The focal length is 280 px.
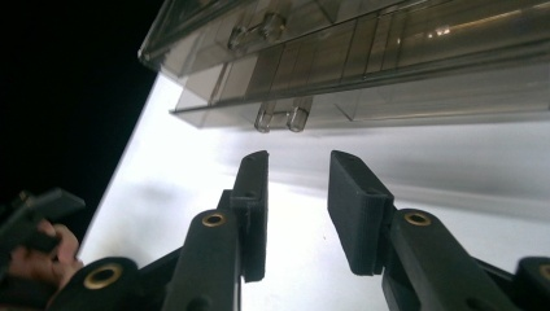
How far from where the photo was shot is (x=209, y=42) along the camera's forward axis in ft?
0.55

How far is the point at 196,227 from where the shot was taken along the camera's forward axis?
0.07 meters

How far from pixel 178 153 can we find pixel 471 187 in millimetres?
296

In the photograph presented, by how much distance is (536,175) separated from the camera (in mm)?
117

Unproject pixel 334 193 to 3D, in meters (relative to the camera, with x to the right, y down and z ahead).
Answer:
(0.021, 0.013, 0.098)

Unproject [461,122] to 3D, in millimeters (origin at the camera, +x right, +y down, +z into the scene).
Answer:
(96, -17, 144)

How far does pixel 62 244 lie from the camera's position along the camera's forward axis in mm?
280

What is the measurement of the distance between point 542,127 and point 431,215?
9.7cm

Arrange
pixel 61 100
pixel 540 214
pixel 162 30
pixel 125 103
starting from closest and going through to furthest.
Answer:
pixel 540 214 < pixel 162 30 < pixel 61 100 < pixel 125 103

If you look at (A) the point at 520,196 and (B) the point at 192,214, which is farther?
(B) the point at 192,214

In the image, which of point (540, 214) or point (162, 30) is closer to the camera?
point (540, 214)

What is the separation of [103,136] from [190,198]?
0.33 meters

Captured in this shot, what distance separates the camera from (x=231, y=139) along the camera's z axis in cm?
27.7

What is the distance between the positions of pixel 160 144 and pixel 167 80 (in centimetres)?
13.3

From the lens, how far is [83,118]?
49.7cm

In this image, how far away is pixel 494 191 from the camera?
124 millimetres

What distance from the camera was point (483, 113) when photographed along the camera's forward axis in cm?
13.9

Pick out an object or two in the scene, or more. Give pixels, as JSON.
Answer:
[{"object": "small drawer handle", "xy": [282, 117]}]
